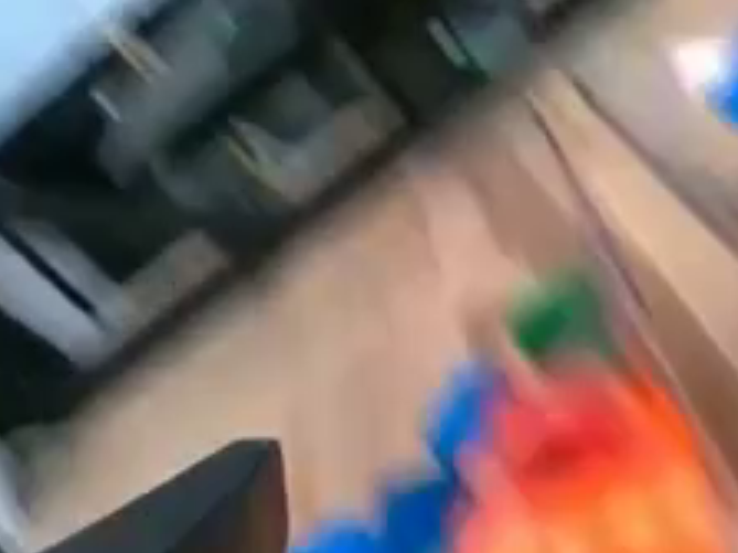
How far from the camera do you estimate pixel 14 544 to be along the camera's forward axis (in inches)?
27.11

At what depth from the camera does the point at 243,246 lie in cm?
73.5

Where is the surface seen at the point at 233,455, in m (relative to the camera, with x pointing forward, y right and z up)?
(0.104, -0.012, -0.017)

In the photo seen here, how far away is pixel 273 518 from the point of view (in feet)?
0.341

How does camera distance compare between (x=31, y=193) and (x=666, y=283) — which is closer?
(x=666, y=283)

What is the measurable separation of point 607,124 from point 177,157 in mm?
663

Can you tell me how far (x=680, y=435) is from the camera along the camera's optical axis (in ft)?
0.905

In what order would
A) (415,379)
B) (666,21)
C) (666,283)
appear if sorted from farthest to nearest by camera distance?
(666,21), (415,379), (666,283)

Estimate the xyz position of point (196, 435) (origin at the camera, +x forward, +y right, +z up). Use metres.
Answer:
(0.634, -0.096, -0.091)

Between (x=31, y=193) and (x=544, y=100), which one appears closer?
(x=544, y=100)

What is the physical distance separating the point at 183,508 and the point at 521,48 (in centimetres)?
64.5

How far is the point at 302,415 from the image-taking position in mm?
553

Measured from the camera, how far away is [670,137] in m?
0.503

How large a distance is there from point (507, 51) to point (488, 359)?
31.0cm

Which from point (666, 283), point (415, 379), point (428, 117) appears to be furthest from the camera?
point (428, 117)

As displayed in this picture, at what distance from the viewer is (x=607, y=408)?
0.910 ft

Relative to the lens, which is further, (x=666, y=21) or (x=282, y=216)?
(x=282, y=216)

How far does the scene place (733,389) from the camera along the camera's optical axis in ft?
1.116

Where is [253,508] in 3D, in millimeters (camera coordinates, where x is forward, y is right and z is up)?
(97, -10, -21)

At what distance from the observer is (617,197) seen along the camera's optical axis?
0.494 meters

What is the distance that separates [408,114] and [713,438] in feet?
1.369

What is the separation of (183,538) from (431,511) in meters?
0.282

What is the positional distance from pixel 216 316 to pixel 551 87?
11.12 inches
